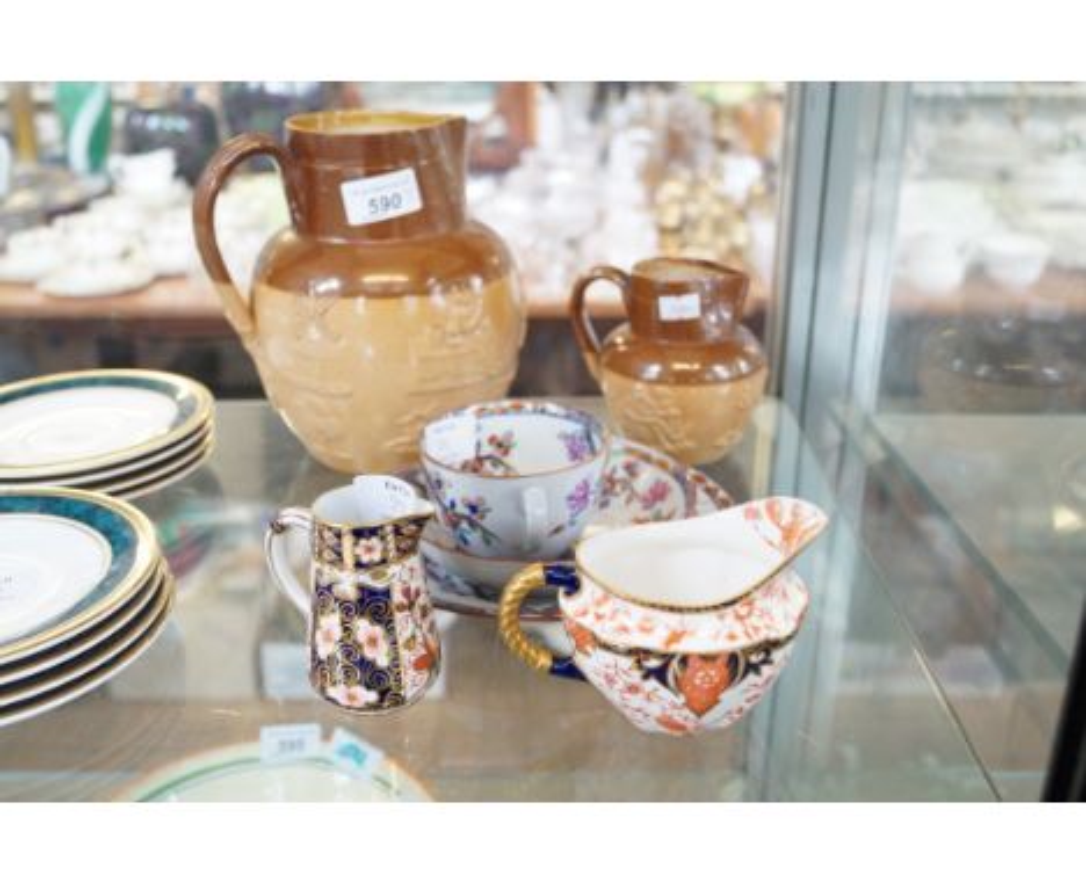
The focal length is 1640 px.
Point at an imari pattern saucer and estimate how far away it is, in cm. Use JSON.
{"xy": [620, 506], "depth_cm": 79.6}
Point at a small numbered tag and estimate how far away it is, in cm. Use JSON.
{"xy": [381, 198], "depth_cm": 78.3}
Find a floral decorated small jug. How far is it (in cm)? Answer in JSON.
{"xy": [678, 613], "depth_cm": 62.3}
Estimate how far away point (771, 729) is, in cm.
67.6
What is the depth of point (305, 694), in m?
0.69
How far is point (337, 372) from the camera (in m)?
0.80
